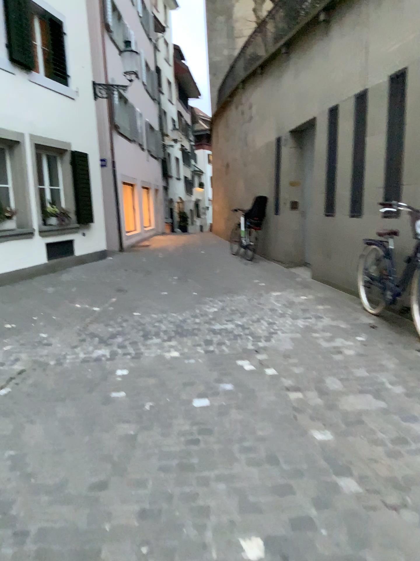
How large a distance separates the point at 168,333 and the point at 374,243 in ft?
7.45

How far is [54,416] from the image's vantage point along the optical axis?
10.0ft

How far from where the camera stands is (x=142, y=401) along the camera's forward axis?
125 inches

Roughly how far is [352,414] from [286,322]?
217 centimetres

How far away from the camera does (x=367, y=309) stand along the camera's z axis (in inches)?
186

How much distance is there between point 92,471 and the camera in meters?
2.34

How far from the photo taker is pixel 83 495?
2.14 metres

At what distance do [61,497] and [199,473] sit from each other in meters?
0.65

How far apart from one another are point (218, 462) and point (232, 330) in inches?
96.3

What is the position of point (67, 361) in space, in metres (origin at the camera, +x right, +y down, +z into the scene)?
(-1.27, 0.78, 4.17)

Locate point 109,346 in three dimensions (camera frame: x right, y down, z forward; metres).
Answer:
(-0.98, 0.70, 4.54)

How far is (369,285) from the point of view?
4609mm

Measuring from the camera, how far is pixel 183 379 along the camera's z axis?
3.52m

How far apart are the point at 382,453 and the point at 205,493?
2.94 feet

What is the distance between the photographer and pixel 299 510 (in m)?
1.91

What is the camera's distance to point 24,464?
2.47 meters

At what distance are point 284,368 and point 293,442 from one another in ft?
3.71

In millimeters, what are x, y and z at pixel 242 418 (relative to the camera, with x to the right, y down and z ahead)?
(203, 867, 2789)

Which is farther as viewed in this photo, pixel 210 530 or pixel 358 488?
pixel 358 488
